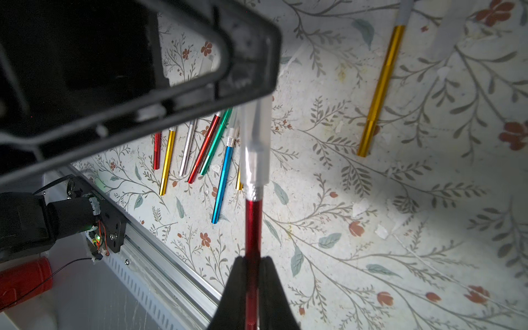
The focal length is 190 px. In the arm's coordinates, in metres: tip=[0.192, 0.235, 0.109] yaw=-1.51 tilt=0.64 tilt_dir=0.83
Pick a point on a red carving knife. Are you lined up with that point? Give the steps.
Red carving knife: pixel (253, 226)
Spot straight below the gripper: (303, 215)
Gap right in the image ≈ 0.007 m, ignoring height (the point only appears left of the landing spot because of the viewpoint)
Gap up in the image ≈ 0.026 m, ignoring height (the point only appears below the landing spot because of the viewpoint)
Image right, in the arm's axes = (cos(yaw), sin(yaw)) = (cos(-1.51), sin(-1.51)) = (0.061, -0.998)
Image up, in the arm's axes = (-sin(yaw), cos(yaw)) = (0.998, 0.061)
Move = gap right · image right + gap up · image up = 0.007 · (0.061, -0.998) + 0.026 · (0.998, 0.061) = (0.026, -0.005) m
Target = tip + move = (0.192, 0.235) + (0.026, -0.005) = (0.218, 0.230) m
Distance to move = √(0.026² + (-0.005)²) = 0.026 m
Lined up (within 0.02 m)? 0.026 ≥ 0.02, so no
